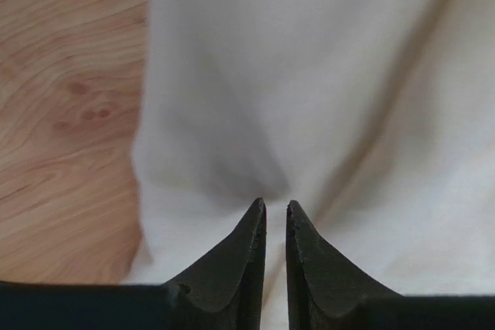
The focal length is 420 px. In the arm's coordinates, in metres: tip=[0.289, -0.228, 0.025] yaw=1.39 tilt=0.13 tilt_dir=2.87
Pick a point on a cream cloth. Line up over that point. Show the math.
Cream cloth: pixel (404, 64)
Going straight down, the gripper lands at: (276, 177)
Error right in the image ≈ 0.039 m
Error up in the image ≈ 0.049 m
Image right, in the arm's axes = (cos(yaw), sin(yaw)) = (cos(1.39), sin(1.39)) = (0.180, 0.984)
Image up, in the arm's axes = (-sin(yaw), cos(yaw)) = (-0.984, 0.180)
Move = error right · image right + error up · image up = 0.039 · (0.180, 0.984) + 0.049 · (-0.984, 0.180) = (-0.041, 0.047) m
New position = tip + move = (0.289, -0.228) + (-0.041, 0.047) = (0.248, -0.181) m
Length of the move = √((-0.041)² + 0.047²) = 0.062 m
Lined up already (within 0.02 m)? 0.062 ≥ 0.02, so no
